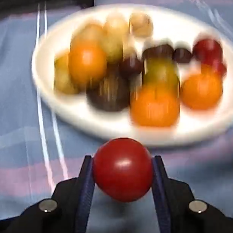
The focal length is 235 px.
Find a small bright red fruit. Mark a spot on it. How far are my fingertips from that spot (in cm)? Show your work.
Where the fingertips would meet: pixel (121, 162), depth ~ 13.1 cm
Small bright red fruit: pixel (122, 170), depth ~ 10.4 cm
Forward = object depth - fingertip depth = 10.4 - 13.1 = -2.7 cm
Right of the fingertips ~ 0.1 cm
Down from the fingertips ~ -0.4 cm
Straight-line distance = sqrt(forward**2 + right**2 + down**2) = sqrt((-2.7)**2 + 0.1**2 + (-0.4)**2) = 2.7 cm
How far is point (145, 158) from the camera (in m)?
0.111
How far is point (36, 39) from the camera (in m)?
0.336
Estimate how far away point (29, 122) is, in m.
0.218
